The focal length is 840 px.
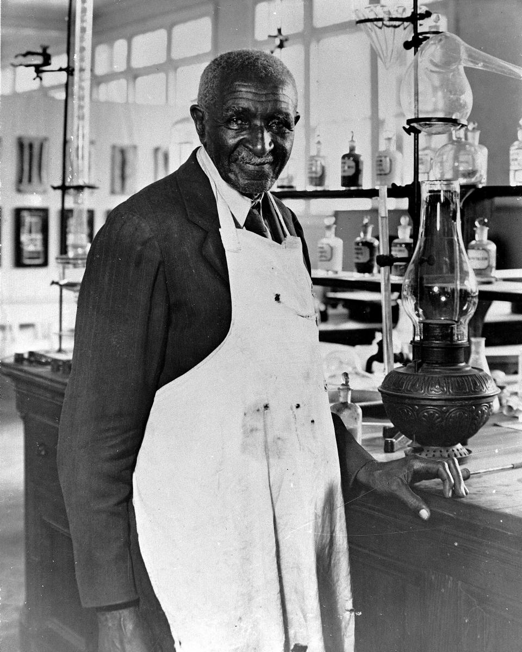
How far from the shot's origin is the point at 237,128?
124 centimetres

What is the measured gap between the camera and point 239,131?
1.24m

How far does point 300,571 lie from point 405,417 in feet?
1.23

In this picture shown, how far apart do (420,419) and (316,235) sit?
1.89 metres

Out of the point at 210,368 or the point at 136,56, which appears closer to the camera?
the point at 210,368

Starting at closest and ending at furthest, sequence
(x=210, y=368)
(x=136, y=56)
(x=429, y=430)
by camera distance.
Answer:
(x=210, y=368)
(x=429, y=430)
(x=136, y=56)

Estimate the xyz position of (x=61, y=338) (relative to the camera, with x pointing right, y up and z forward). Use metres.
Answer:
(-0.64, -0.04, 2.67)

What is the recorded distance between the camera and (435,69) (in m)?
2.12

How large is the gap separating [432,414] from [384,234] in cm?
70

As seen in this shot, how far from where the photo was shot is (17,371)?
2.64 m

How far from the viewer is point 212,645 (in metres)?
1.28

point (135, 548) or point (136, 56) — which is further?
point (136, 56)

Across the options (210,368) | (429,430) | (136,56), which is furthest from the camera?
(136,56)

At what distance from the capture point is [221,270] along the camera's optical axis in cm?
126

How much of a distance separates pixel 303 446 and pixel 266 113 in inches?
20.2

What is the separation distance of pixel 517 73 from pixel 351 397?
135 cm

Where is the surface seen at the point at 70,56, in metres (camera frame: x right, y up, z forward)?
(-0.58, 0.82, 2.54)

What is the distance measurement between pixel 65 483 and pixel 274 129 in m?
0.60

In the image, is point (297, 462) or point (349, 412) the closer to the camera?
point (297, 462)

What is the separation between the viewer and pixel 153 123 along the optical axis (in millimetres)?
2463

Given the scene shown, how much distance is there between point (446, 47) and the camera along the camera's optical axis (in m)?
2.10

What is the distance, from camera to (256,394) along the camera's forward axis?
127 cm

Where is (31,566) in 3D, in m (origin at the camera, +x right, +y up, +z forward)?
(-0.74, -0.77, 2.70)
